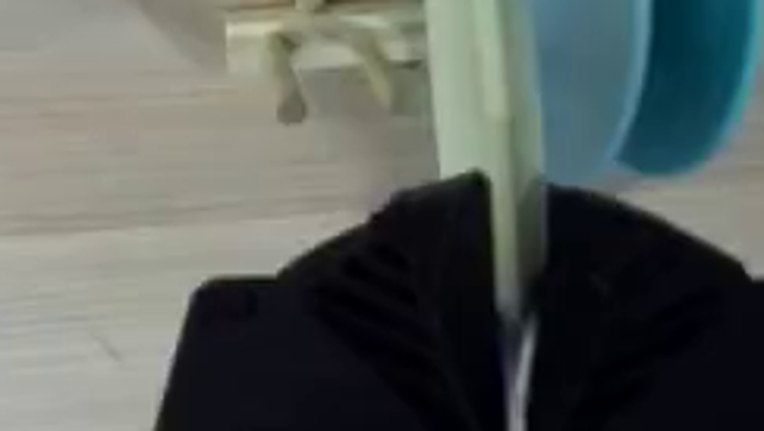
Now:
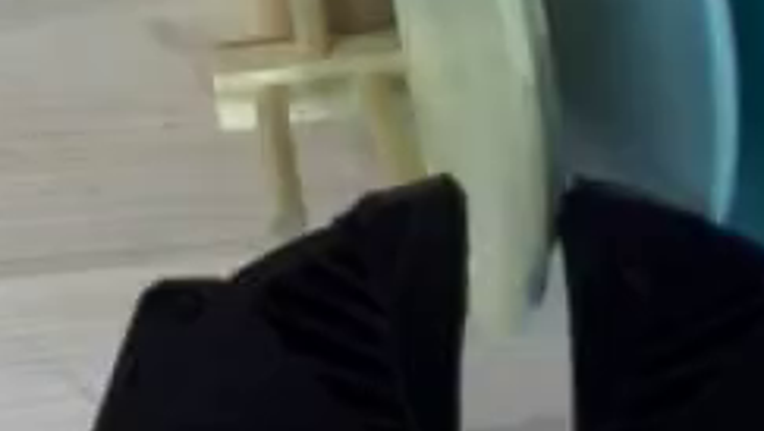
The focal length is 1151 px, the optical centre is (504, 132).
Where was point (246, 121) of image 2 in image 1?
[252, 65]
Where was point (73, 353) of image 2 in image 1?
[103, 311]
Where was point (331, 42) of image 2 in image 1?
[325, 0]
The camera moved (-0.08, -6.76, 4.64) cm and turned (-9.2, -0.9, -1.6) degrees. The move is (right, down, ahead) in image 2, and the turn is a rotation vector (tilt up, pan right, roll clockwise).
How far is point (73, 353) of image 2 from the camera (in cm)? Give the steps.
Same point in image 1: (103, 311)
Lens distortion: small
Without the rotation = (103, 311) rotated by (9.2, 0.9, 1.6) degrees = (125, 114)
Shift in y = 114 - 353 = -239 px
Pixels from centre = 114 - 132 = -18 px
Depth = (focal length * move down - pixels from centre * move ahead) / shift = (1151 * (-6.76) - (-18) * 4.64) / (-239) = (-7780.76 - (-83.52)) / (-239) = -7697.24 / (-239) = 32.2 cm
